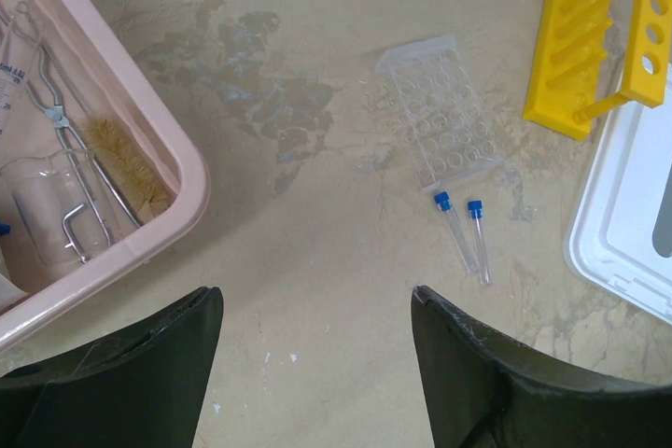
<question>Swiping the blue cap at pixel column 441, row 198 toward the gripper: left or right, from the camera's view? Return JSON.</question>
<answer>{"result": "left"}</answer>
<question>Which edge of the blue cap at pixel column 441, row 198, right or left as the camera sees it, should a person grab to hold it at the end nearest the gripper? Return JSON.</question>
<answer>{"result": "left"}</answer>
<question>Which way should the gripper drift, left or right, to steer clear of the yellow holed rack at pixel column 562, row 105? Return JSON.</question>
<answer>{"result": "left"}</answer>
